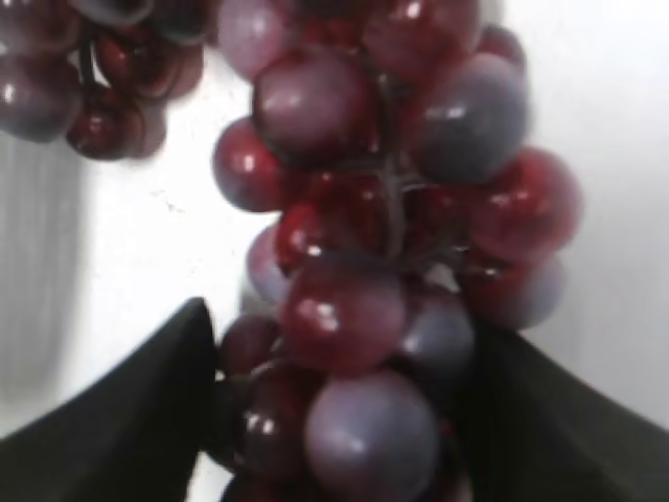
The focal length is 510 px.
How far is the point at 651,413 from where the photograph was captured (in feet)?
0.470

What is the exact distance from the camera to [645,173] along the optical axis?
134 millimetres

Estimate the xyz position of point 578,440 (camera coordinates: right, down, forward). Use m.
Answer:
(0.031, 0.027, 0.066)

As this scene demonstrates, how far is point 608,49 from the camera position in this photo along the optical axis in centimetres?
12.9

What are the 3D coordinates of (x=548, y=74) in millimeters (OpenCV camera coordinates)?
(54, -40, 132)

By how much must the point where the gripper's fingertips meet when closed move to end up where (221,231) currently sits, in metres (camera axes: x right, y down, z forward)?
(-0.034, -0.026, 0.033)

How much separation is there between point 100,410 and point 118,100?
94 millimetres

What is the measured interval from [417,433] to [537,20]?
10.2cm

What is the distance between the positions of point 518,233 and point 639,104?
64 mm

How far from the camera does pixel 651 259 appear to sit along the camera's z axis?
0.139m

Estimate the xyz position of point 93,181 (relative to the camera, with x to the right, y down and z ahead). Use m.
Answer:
(-0.075, -0.016, 0.160)

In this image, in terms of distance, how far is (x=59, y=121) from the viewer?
133 mm

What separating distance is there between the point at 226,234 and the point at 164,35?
57 mm

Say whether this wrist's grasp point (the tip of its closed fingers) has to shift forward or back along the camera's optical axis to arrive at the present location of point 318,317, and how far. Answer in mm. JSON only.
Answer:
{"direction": "back", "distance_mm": 34}

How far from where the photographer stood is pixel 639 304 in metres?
0.141

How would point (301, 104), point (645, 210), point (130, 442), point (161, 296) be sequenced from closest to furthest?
1. point (130, 442)
2. point (301, 104)
3. point (645, 210)
4. point (161, 296)

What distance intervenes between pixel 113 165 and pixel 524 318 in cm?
12.4

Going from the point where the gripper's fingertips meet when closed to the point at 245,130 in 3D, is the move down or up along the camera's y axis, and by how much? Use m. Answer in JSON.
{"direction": "up", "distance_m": 0.046}

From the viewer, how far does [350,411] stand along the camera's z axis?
85 millimetres

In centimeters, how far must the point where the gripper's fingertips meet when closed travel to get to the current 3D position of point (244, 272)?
4.5

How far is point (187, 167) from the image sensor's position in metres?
0.152

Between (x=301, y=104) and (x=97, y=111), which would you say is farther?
(x=97, y=111)

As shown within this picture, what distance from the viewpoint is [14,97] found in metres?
0.127

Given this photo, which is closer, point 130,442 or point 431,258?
point 130,442

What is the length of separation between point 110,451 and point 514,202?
7.6 cm

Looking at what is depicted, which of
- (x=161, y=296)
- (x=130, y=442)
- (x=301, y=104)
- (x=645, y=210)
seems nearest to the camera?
(x=130, y=442)

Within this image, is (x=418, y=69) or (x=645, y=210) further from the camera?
(x=645, y=210)
